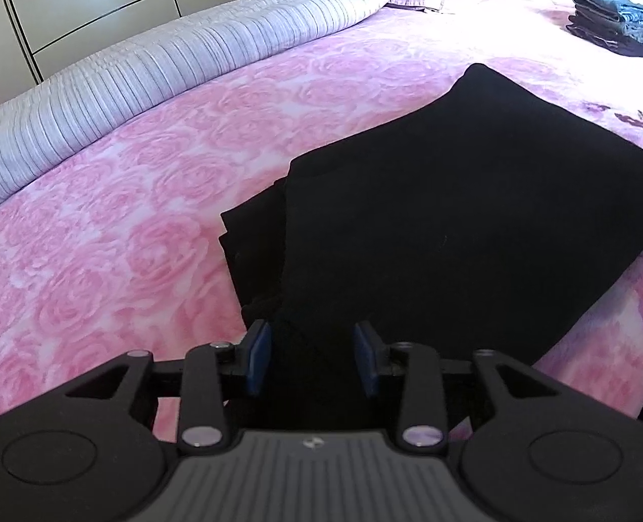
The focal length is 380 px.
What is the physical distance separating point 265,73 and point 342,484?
770mm

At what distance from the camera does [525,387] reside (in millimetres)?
75

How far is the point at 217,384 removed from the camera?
0.078 metres

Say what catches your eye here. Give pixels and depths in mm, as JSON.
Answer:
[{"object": "bed", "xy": [93, 218], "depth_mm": 423}]

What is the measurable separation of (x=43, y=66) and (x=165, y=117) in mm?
1300

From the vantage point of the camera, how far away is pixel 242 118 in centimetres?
54.2

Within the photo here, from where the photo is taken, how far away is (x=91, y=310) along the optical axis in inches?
11.82

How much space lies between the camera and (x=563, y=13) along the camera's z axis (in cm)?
78.5

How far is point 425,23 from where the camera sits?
0.804 m

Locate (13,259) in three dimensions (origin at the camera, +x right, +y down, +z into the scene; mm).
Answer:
(-428, 5, 394)

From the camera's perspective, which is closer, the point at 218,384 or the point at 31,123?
the point at 218,384

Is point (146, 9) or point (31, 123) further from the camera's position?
point (146, 9)

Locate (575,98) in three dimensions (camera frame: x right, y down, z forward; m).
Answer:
(0.372, -0.229, 0.416)

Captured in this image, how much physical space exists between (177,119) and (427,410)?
65.8 centimetres

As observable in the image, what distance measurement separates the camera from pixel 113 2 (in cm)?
128.7

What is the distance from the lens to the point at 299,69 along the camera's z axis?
0.673 metres

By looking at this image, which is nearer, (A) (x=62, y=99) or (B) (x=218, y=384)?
(B) (x=218, y=384)

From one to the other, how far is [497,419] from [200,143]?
53.0 centimetres
